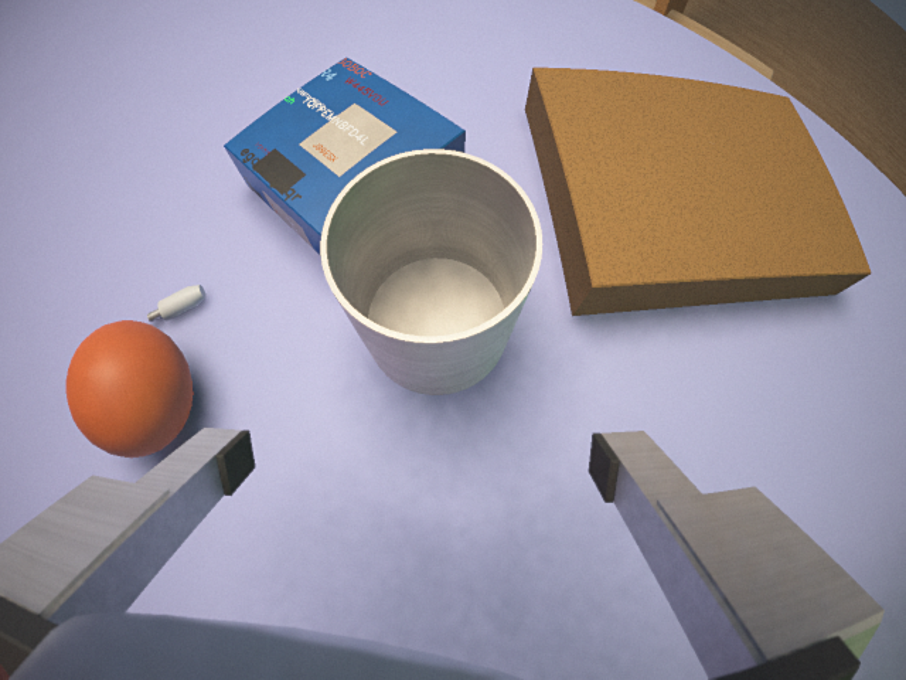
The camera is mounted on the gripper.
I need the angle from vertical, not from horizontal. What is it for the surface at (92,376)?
83 deg.
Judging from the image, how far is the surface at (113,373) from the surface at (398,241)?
0.141 m.
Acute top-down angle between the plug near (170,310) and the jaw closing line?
24 deg.
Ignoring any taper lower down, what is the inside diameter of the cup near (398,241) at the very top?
0.069 m.
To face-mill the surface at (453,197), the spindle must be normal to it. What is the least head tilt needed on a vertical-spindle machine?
90 deg.
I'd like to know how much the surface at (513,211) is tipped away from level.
90 deg.
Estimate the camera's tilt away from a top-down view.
17 deg.
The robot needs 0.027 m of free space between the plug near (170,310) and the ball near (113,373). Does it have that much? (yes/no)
No.
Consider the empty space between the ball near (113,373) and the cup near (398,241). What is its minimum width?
0.086 m.
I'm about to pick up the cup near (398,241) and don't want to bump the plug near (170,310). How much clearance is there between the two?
0.094 m.
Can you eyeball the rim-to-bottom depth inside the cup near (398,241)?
0.083 m.
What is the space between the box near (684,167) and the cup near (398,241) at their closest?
0.034 m.
